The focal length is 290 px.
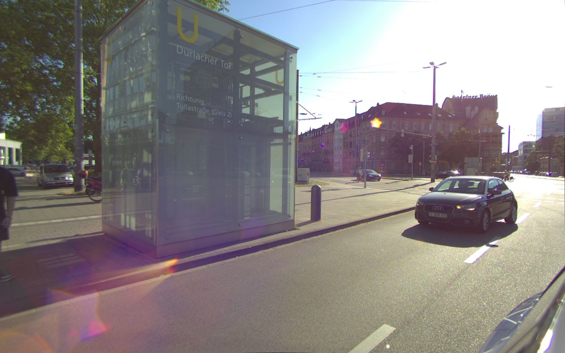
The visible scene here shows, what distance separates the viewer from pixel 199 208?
5149 millimetres

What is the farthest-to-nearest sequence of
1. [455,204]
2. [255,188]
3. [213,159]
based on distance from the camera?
[455,204], [255,188], [213,159]

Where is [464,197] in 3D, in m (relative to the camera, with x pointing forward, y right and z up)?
(7.37, 4.68, -0.59)

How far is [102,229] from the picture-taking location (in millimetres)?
6922

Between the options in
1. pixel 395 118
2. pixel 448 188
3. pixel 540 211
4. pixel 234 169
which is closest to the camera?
pixel 234 169

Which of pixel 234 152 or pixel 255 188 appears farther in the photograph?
pixel 255 188

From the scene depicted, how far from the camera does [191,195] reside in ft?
16.6

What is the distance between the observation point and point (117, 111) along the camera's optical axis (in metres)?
5.76

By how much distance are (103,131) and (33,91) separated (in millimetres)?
16316

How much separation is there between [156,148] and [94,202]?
858cm

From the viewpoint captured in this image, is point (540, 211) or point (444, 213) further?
point (540, 211)

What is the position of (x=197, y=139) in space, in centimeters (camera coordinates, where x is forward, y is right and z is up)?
(510, -143, 56)

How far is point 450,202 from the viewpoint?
7.49 m

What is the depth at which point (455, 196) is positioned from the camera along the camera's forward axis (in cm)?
756

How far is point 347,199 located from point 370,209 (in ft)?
12.3

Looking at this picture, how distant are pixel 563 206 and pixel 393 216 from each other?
906cm

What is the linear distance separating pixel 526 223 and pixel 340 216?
17.7 feet

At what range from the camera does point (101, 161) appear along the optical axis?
6448mm

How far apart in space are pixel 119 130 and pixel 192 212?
2.35 metres

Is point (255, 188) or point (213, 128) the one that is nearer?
point (213, 128)

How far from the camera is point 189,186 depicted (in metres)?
5.00

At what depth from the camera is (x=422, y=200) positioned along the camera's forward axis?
8.28 metres

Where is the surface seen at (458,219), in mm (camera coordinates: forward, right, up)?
(7316, 4504, -1116)
